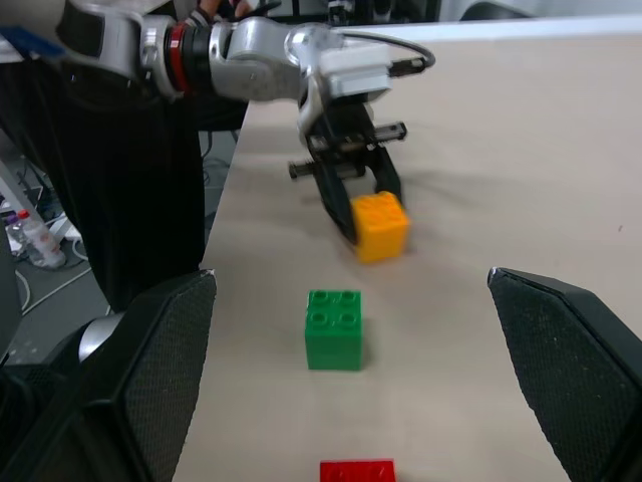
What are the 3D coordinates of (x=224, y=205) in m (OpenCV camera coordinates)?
(-0.081, -0.031, 0.350)

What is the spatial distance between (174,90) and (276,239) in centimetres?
15.9

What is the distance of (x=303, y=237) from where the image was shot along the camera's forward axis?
0.309 meters

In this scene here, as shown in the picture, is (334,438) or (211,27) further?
(211,27)

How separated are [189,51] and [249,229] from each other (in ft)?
0.497

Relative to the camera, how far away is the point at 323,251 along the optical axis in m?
0.297

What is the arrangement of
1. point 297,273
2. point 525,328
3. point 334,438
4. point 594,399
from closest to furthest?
point 594,399, point 525,328, point 334,438, point 297,273

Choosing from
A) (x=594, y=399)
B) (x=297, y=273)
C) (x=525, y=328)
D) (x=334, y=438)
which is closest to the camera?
(x=594, y=399)

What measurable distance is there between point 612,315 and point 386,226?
19.4 centimetres

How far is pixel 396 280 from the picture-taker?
0.890 ft

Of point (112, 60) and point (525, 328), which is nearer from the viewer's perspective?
point (525, 328)

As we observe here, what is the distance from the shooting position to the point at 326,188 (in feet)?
0.953

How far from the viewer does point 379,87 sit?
10.12 inches

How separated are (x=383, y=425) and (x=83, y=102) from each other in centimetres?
34.3

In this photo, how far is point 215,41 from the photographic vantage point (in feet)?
1.032

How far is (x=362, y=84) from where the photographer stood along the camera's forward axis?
25.6cm

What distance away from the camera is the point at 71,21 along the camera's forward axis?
28.3cm

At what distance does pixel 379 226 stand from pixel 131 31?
24.9 centimetres

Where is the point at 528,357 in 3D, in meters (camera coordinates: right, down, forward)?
(0.046, 0.025, 0.085)

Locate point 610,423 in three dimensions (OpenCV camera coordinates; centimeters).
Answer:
(4.7, 2.9, 6.2)

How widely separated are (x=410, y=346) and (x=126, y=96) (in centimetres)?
30.0

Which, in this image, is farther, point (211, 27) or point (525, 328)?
point (211, 27)

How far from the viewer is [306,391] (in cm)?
21.8
